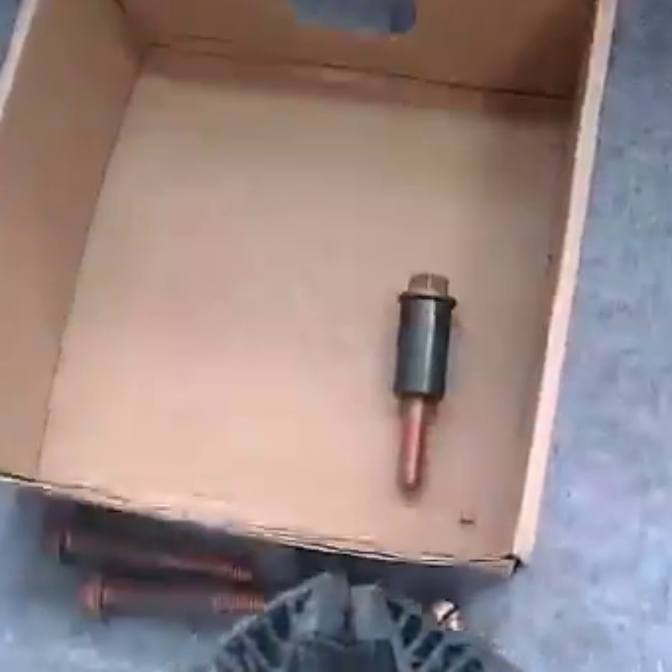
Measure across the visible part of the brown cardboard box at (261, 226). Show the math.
Actual span ≈ 19.5 cm
Opposite edges: (214, 527), (295, 17)
Span in pixels = √((295 − 214)² + (527 − 17)²) = 516 px
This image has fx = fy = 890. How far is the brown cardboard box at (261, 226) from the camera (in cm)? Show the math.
Distance = focal length × actual span / span in pixels = 890 × 19.5 / 516 = 33.6 cm
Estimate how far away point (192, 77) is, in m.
0.35
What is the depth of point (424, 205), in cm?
33.5
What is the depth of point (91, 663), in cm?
31.0
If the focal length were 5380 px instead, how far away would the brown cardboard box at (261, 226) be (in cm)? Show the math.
Distance = focal length × actual span / span in pixels = 5380 × 19.5 / 516 = 203.3 cm
